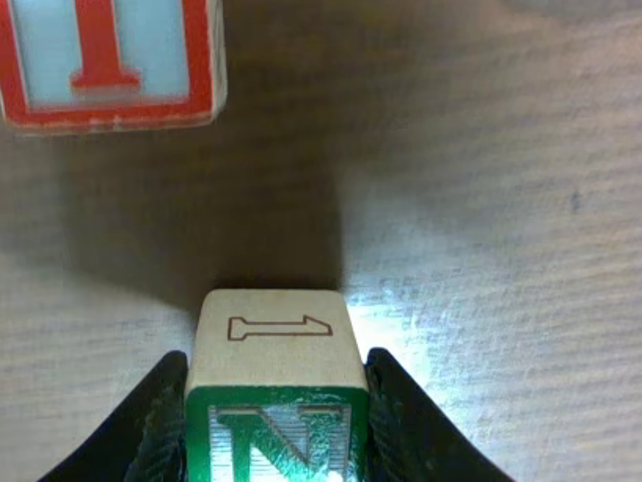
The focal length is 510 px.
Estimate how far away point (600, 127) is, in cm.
10.3
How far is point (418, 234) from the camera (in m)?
0.11
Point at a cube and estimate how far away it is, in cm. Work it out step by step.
Position in the image: (275, 404)
Endpoints: (187, 386), (366, 386)
Size in the image = 366 − 187 = 179 px
Actual size ≈ 2.8 cm
Distance = focal length × actual size / size in the image = 510 × 2.8 / 179 = 8.0 cm
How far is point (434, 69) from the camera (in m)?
0.10
